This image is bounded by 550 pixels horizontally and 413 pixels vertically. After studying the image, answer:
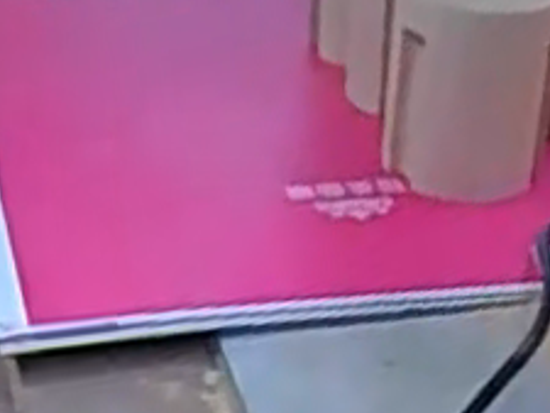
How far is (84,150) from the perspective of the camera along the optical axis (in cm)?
91.7

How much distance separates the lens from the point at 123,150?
3.036 ft

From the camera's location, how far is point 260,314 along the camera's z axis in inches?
27.05

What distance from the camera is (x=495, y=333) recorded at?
68.5 centimetres

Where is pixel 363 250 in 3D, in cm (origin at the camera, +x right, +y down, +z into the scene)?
(4.3, 2.2, 78.7)

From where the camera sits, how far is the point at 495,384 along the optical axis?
25.04 inches

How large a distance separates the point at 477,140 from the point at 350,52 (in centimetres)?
17.1

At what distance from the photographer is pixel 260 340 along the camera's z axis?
26.91 inches

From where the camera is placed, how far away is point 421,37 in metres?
0.77

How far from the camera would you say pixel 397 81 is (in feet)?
2.67

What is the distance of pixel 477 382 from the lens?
2.095 ft

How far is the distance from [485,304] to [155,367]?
152 millimetres

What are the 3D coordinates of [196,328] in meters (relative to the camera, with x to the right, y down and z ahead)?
(-0.033, 0.052, 0.680)

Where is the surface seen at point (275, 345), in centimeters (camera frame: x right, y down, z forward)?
(0.0, 6.0, 68.4)
